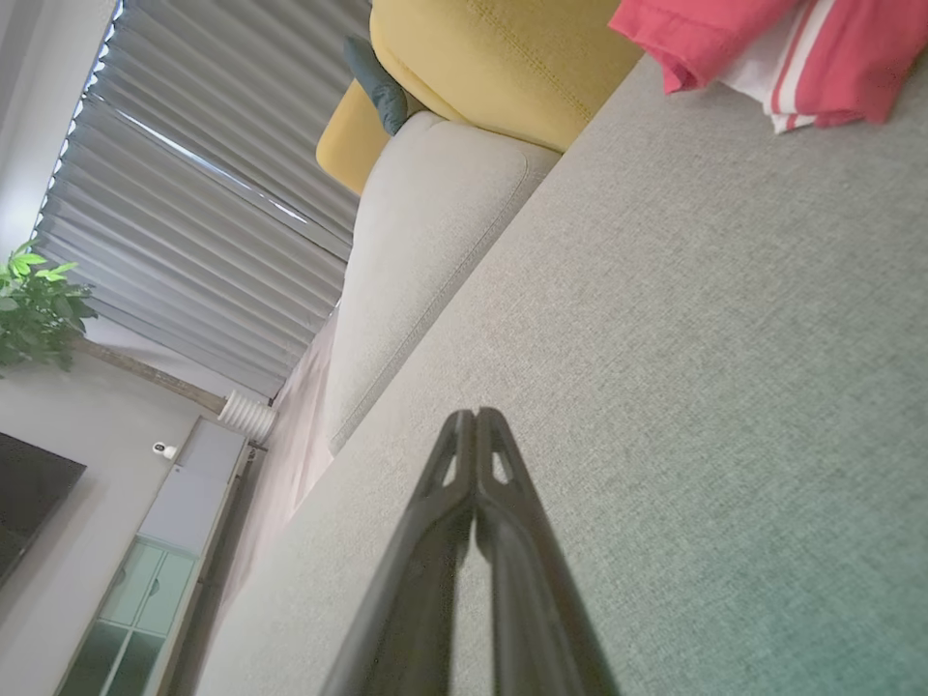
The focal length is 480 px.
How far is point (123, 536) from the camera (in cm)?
253.1
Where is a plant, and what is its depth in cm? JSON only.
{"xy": [20, 305], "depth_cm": 282.9}
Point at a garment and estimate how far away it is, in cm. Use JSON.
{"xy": [779, 48], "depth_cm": 18.1}
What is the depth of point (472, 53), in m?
0.527
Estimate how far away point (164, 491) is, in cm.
260.5
